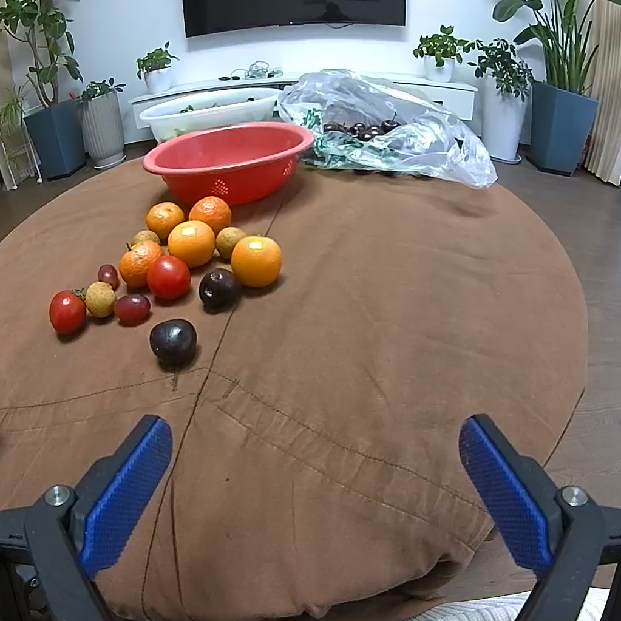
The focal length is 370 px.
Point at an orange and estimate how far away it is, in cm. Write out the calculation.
Position in the image: (257, 256)
Edges: (256, 235), (256, 287)
Apparent span = 287 − 235 = 52 px
Actual span ≈ 3.6 cm
Distance from the camera = focal length × actual span ÷ apparent span = 370 × 3.6 ÷ 52 = 25.6 cm
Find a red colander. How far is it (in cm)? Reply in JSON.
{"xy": [240, 173], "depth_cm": 32.2}
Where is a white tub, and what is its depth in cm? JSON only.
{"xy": [210, 113], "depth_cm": 42.8}
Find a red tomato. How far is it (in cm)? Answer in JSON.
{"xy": [169, 278], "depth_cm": 24.1}
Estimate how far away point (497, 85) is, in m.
1.617
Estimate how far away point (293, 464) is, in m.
0.163
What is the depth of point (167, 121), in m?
0.430
